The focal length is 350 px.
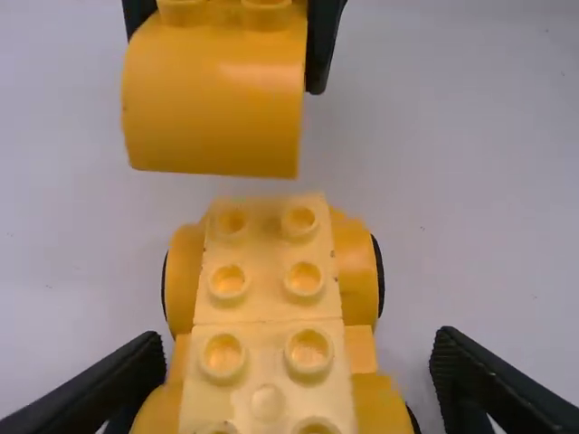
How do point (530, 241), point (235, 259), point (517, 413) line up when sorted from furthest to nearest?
point (530, 241), point (235, 259), point (517, 413)

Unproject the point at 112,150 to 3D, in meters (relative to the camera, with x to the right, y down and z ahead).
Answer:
(-0.092, -0.035, 0.174)

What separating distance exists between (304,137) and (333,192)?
0.040 metres

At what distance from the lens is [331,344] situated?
0.069 meters

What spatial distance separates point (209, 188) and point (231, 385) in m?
0.105

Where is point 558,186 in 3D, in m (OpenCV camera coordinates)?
(0.116, -0.015, 0.155)

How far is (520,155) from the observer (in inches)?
6.63

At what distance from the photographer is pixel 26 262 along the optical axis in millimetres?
133

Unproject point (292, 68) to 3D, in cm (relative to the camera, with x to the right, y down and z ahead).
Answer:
(-0.1, -2.8, 6.4)

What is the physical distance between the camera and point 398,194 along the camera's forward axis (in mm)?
153

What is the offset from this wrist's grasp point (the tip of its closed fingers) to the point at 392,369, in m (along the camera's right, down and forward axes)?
(0.028, 0.011, 0.012)

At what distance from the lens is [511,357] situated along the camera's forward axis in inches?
4.27

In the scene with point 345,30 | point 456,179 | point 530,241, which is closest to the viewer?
point 530,241

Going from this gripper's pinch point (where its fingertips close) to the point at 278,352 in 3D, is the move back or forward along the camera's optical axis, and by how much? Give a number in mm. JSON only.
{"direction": "back", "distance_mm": 26}

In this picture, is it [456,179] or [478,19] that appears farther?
[478,19]

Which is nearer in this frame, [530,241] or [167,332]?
[167,332]

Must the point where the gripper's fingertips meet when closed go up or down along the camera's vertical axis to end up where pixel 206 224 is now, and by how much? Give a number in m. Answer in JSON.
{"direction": "up", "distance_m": 0.033}

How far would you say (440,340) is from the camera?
9.0 centimetres

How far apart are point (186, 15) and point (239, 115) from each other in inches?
0.90

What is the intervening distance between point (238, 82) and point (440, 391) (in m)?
0.088

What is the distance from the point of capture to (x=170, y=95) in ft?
0.206

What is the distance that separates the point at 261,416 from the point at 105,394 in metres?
0.031

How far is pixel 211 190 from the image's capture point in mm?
156

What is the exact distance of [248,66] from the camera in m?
0.063

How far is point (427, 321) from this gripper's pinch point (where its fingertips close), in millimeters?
48

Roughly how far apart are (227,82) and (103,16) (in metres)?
0.296

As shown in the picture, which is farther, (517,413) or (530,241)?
(530,241)
